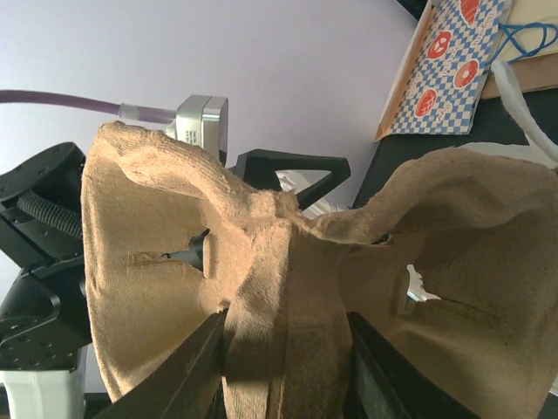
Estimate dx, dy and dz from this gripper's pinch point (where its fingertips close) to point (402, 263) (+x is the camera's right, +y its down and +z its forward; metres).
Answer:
(0.043, -0.014, 0.028)

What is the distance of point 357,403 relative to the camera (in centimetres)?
8.1

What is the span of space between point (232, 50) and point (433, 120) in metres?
0.389

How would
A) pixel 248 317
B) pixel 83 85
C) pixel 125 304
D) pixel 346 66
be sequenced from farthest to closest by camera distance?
1. pixel 346 66
2. pixel 83 85
3. pixel 125 304
4. pixel 248 317

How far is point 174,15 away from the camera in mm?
590

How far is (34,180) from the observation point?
0.636 ft

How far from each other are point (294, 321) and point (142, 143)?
0.064m

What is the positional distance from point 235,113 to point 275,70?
0.118 meters

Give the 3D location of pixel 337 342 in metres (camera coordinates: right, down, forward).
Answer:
(0.015, 0.031, 0.081)

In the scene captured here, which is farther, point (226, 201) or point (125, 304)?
point (125, 304)

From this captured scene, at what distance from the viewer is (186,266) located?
14.2 cm

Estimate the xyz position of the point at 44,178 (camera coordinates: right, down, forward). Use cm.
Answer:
(-13.1, -1.8, 19.2)

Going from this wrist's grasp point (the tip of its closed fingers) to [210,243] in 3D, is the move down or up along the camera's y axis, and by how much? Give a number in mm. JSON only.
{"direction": "up", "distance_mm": 20}

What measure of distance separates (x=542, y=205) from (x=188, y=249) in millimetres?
124

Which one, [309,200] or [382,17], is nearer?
[309,200]

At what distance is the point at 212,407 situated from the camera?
0.083 meters

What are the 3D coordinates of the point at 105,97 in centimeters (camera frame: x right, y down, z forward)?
(-28.9, -19.3, 57.7)

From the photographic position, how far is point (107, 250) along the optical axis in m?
0.129

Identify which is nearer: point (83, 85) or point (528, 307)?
point (528, 307)

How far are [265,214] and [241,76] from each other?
24.90 inches

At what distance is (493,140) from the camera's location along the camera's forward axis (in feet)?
1.658

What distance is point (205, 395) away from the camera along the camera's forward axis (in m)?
0.077

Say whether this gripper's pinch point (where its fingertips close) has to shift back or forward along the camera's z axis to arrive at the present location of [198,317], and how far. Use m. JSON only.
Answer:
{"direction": "forward", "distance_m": 0.045}

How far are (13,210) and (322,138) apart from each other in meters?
0.622

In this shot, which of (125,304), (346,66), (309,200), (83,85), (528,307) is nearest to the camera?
(528,307)

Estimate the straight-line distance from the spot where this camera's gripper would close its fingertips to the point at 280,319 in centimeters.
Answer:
2.1

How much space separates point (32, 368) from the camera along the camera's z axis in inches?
10.39
